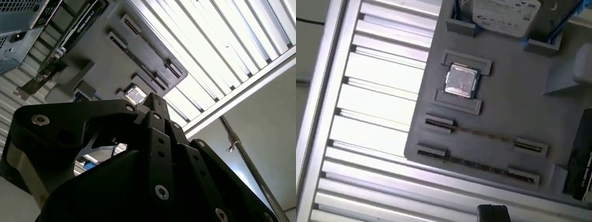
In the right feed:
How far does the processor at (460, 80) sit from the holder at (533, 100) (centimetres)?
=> It's about 8.9 cm.
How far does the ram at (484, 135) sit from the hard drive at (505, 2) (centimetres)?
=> It's about 15.5 cm.
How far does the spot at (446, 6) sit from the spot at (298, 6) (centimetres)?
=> It's about 106.6 cm.
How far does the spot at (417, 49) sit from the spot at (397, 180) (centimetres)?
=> It's about 16.0 cm.
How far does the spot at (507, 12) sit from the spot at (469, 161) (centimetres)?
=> It's about 17.2 cm.
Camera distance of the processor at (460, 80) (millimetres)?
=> The camera is 357 mm from the processor at (460, 80).
